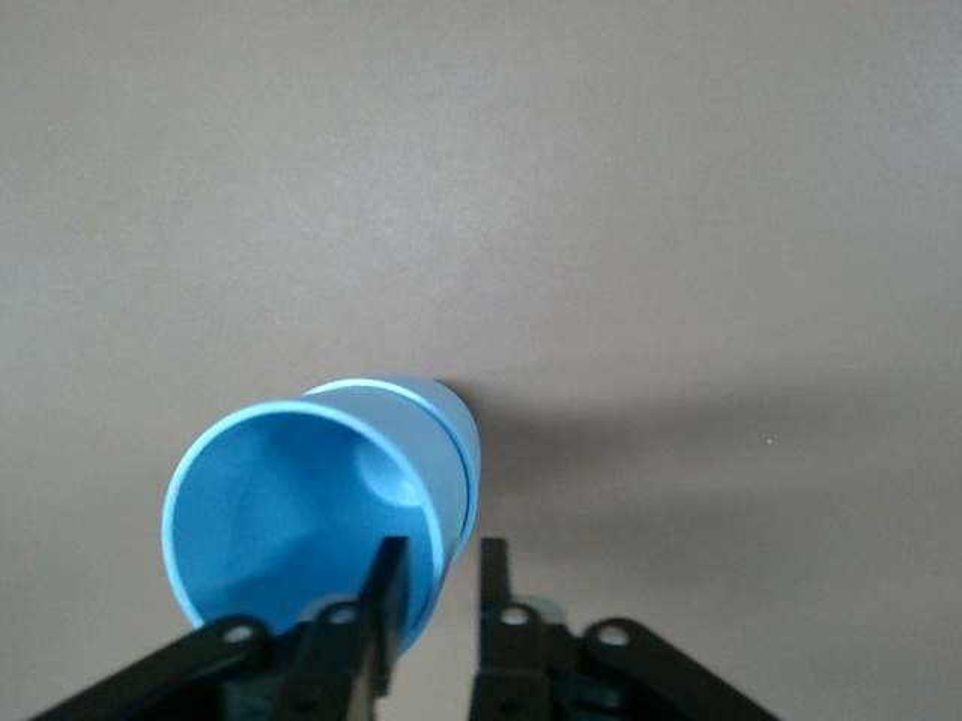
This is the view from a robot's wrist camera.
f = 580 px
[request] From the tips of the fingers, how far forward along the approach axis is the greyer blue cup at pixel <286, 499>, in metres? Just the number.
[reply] 0.041
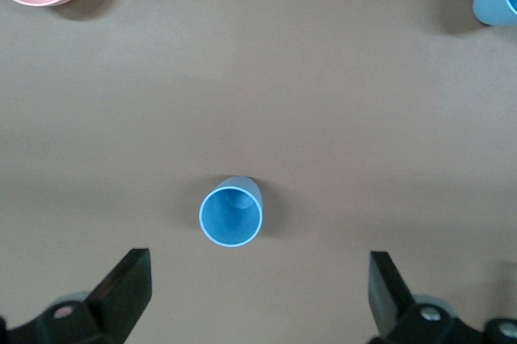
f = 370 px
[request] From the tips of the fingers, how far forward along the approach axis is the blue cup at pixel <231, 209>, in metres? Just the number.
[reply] 0.383
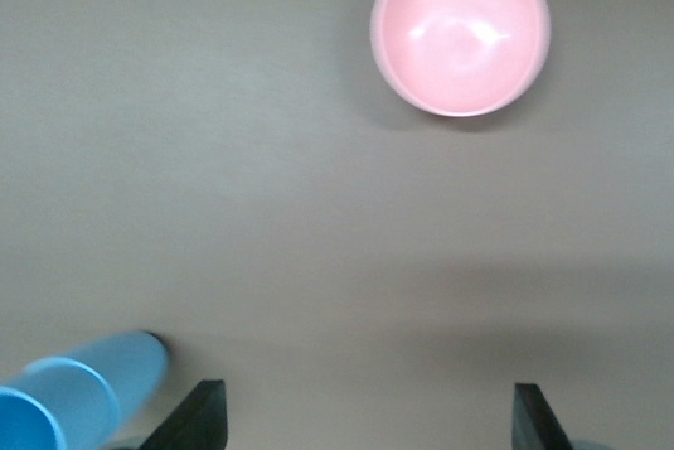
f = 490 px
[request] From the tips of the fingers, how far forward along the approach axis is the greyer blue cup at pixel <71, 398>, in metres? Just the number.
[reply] 0.157
